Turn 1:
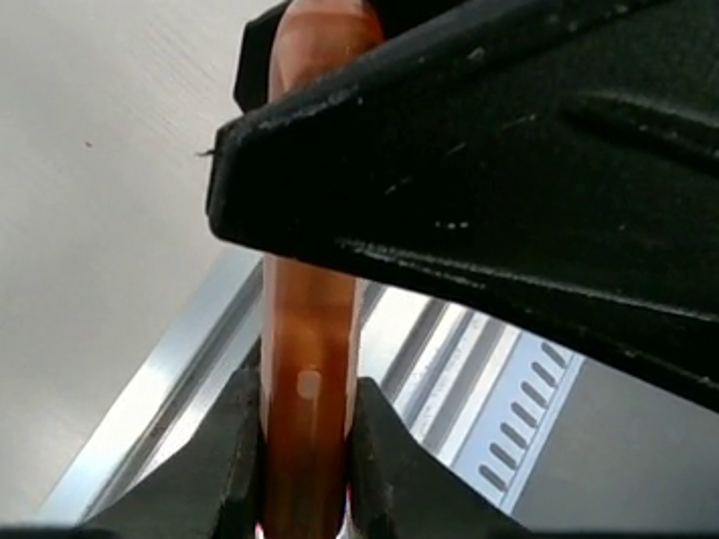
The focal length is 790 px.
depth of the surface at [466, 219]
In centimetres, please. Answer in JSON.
{"estimate_cm": 7.9}
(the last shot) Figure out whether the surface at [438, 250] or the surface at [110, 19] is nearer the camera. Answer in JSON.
{"estimate": "surface at [438, 250]"}
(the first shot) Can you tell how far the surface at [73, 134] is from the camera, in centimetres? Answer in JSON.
{"estimate_cm": 26.4}
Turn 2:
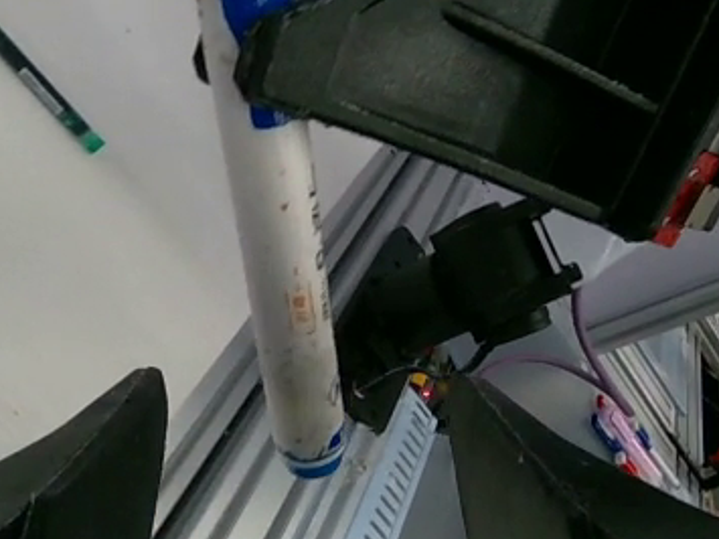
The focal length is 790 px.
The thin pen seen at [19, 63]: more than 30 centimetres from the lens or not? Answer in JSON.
{"estimate": true}
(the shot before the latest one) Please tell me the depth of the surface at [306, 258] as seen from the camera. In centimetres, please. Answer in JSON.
{"estimate_cm": 8.2}
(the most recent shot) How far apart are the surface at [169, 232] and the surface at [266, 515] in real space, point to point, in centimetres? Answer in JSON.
{"estimate_cm": 17.5}
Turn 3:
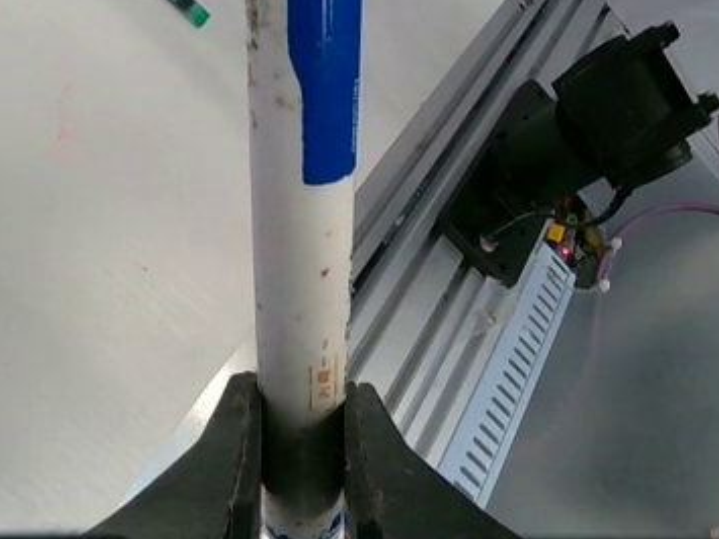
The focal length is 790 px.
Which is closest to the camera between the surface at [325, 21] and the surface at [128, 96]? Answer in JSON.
{"estimate": "surface at [325, 21]"}
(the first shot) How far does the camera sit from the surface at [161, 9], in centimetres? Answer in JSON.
{"estimate_cm": 28.6}
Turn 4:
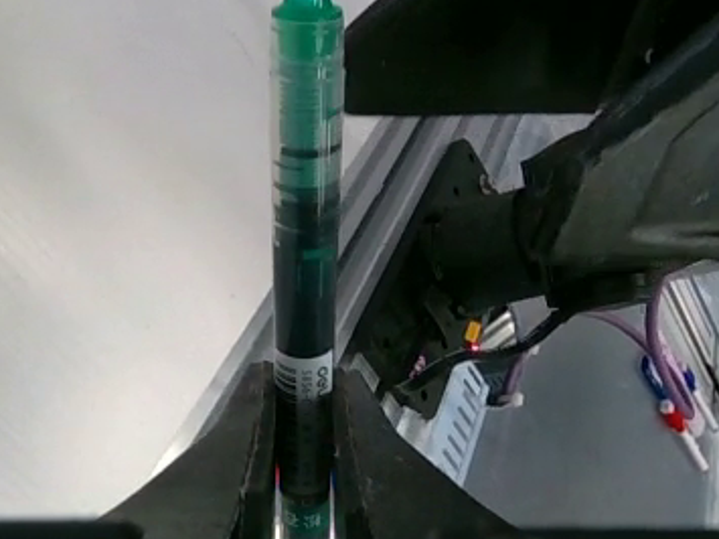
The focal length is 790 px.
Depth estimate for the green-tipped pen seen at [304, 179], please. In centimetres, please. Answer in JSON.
{"estimate_cm": 10.3}
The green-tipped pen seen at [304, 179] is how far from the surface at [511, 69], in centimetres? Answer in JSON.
{"estimate_cm": 5.7}
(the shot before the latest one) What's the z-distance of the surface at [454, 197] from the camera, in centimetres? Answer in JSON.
{"estimate_cm": 53.5}
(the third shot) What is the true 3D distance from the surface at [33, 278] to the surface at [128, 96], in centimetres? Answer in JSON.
{"estimate_cm": 12.0}
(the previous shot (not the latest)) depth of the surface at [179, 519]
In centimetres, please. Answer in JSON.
{"estimate_cm": 7.8}
